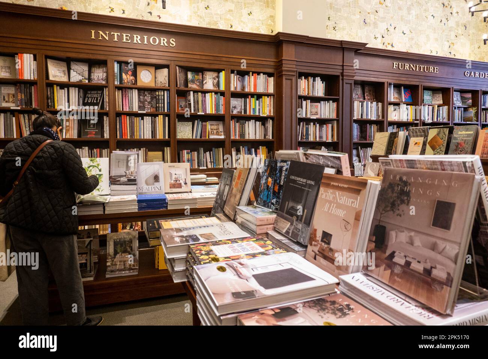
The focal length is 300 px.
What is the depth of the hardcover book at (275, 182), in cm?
143.0
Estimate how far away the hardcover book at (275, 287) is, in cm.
76.0
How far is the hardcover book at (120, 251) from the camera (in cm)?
249.8
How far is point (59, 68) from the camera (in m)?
3.564
